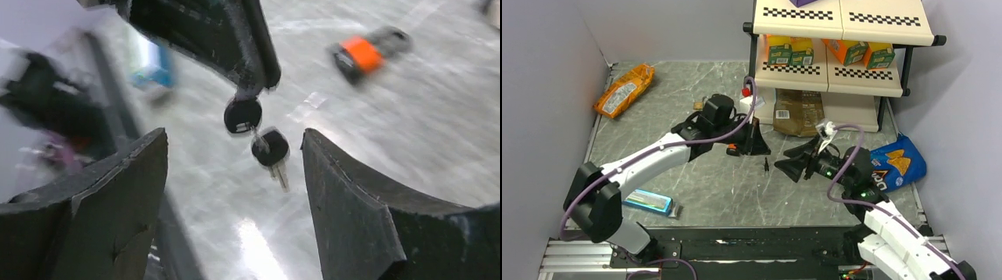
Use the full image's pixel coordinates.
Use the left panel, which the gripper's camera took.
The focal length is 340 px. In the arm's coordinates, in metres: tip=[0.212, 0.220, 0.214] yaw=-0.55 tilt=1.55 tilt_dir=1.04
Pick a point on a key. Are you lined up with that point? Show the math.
Key: pixel (269, 148)
Going straight down, the gripper lands at: (347, 248)
Error right in the image ≈ -0.007 m
Error up in the image ≈ 0.023 m
Image right, in the arm's axes = (cos(yaw), sin(yaw)) = (cos(-0.55), sin(-0.55)) = (0.853, -0.523)
Image up, in the arm's axes = (-sin(yaw), cos(yaw)) = (0.523, 0.853)
Move = error right × image right + error up × image up = -0.007 × (0.853, -0.523) + 0.023 × (0.523, 0.853) = (0.006, 0.023) m
Target = tip + move = (0.212, 0.220) + (0.006, 0.023) = (0.218, 0.243) m
Length of the move = √(0.006² + 0.023²) = 0.024 m
Lined up (within 0.02 m)? 0.024 ≥ 0.02, so no
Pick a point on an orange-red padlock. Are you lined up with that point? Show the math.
Orange-red padlock: pixel (359, 54)
Going straight down, the gripper lands at: (347, 248)
Error right in the image ≈ 0.050 m
Error up in the image ≈ 0.189 m
Image right, in the arm's axes = (cos(yaw), sin(yaw)) = (cos(-0.55), sin(-0.55)) = (0.853, -0.523)
Image up, in the arm's axes = (-sin(yaw), cos(yaw)) = (0.523, 0.853)
Move = error right × image right + error up × image up = 0.050 × (0.853, -0.523) + 0.189 × (0.523, 0.853) = (0.141, 0.135) m
Target = tip + move = (0.212, 0.220) + (0.141, 0.135) = (0.353, 0.355) m
Length of the move = √(0.141² + 0.135²) = 0.195 m
Lined up (within 0.02 m)? 0.195 ≥ 0.02, so no
